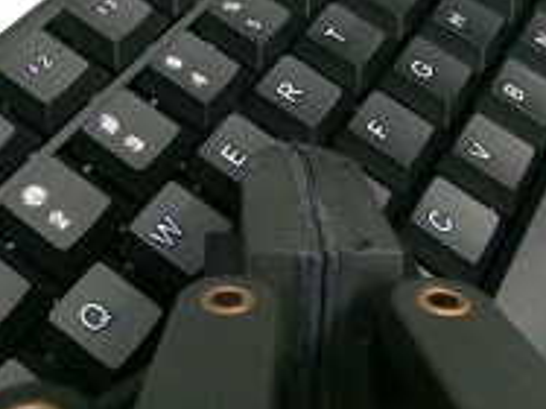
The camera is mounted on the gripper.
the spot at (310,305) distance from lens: 3.0 in
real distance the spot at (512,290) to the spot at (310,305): 2.2 in
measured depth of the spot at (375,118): 5.0 in
